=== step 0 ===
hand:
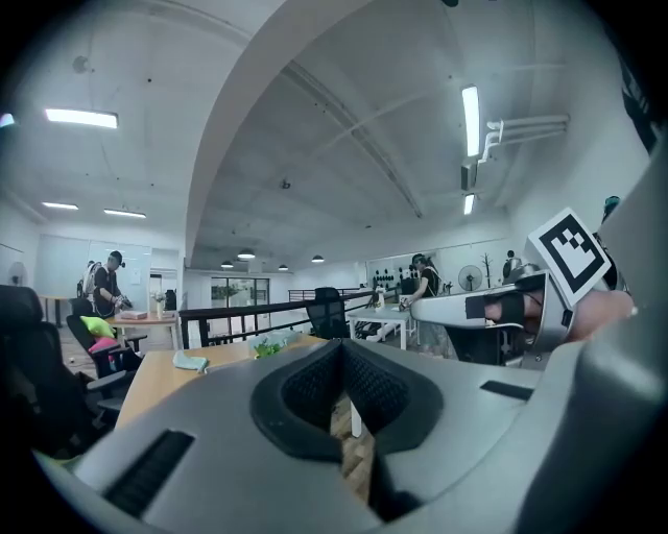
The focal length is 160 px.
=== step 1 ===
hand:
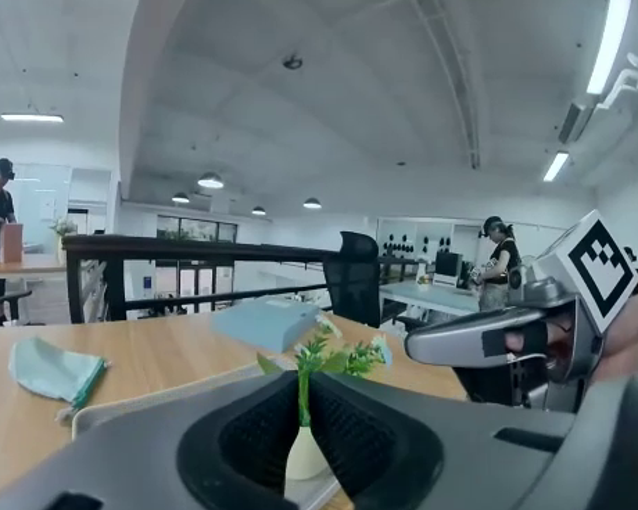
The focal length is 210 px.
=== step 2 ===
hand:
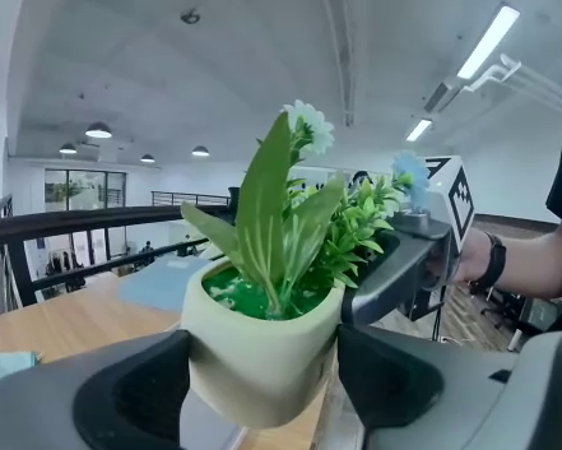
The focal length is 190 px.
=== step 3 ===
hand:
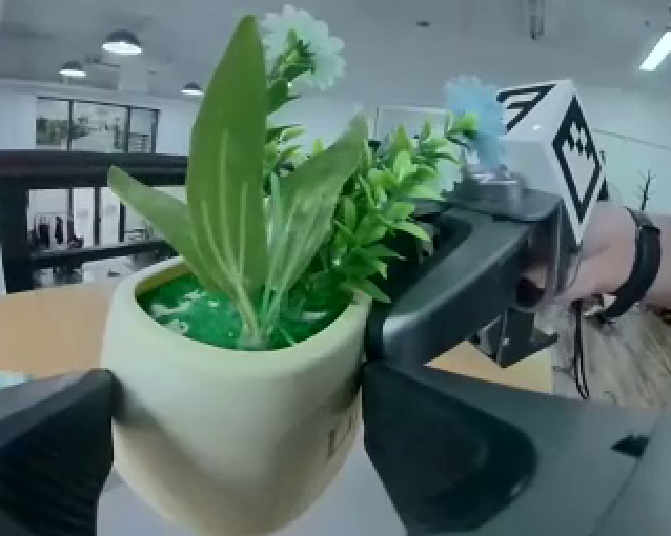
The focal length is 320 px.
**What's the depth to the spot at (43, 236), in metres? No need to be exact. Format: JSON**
{"value_m": 5.6}

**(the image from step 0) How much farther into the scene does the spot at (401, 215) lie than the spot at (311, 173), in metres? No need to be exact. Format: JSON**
{"value_m": 2.3}

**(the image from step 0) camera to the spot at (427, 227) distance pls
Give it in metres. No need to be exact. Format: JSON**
{"value_m": 5.3}

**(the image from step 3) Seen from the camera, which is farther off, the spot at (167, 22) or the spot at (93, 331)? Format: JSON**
{"value": "spot at (167, 22)"}

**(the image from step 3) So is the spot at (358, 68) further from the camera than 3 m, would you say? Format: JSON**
{"value": true}

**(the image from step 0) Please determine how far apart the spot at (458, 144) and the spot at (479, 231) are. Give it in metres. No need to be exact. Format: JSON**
{"value_m": 3.4}

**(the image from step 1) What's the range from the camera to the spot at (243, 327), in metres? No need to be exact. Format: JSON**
{"value_m": 0.5}

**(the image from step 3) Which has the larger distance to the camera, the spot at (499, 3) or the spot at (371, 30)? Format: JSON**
{"value": "spot at (371, 30)"}

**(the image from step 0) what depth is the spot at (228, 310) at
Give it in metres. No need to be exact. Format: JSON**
{"value_m": 1.1}

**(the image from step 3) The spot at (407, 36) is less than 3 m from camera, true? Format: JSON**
{"value": false}

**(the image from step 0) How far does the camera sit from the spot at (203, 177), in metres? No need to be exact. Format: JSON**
{"value_m": 1.1}

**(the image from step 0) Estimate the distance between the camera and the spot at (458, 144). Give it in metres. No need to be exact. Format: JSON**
{"value_m": 2.0}

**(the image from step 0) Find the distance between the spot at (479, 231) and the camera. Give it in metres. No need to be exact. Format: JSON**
{"value_m": 4.1}

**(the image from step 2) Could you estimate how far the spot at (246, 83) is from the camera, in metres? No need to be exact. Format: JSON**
{"value_m": 3.8}

